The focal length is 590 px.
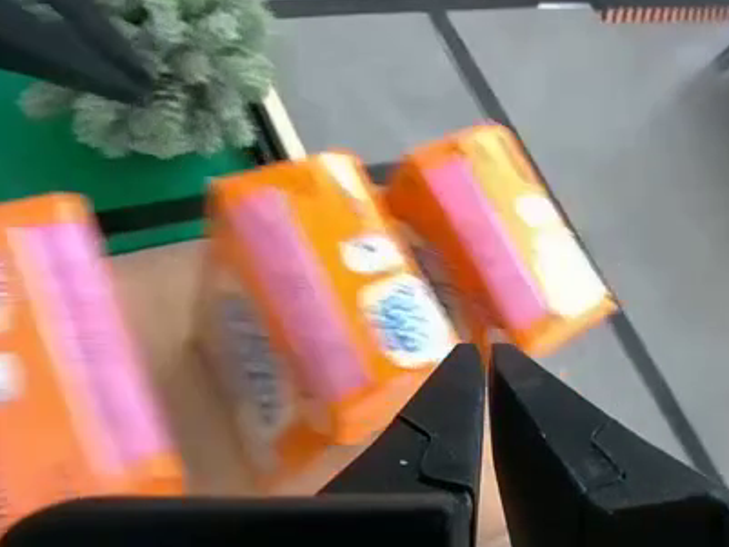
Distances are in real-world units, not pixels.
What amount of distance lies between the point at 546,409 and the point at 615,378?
5.226 ft

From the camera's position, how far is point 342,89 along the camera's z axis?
1716mm

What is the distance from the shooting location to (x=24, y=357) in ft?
0.402

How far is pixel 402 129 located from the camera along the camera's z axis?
67.55 inches

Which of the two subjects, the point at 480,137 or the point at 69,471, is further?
the point at 480,137

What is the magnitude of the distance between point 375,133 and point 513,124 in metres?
0.468

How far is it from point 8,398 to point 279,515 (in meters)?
0.103

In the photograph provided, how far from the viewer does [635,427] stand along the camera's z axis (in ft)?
4.779

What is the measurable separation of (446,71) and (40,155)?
5.343 feet

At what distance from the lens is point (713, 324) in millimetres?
1704

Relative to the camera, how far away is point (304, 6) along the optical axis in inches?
71.35

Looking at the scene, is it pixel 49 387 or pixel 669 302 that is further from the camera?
pixel 669 302

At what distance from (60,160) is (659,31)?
101.70 inches

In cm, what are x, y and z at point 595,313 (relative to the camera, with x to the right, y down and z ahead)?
(7.0, 1.2, 17.3)

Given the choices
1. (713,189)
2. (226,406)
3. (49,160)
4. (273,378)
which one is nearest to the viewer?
(273,378)

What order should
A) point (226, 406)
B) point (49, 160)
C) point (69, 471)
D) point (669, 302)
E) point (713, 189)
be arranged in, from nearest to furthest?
point (69, 471), point (226, 406), point (49, 160), point (669, 302), point (713, 189)

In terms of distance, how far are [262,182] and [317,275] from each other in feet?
0.095

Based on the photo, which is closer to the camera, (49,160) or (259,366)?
(259,366)

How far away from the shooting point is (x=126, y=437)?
0.400ft

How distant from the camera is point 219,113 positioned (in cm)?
39.0

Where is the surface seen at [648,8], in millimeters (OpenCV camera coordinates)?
(1222, -1149, 2417)

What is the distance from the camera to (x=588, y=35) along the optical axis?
86.09 inches

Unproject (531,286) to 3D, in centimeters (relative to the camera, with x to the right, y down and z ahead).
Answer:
(4.9, 0.4, 16.8)
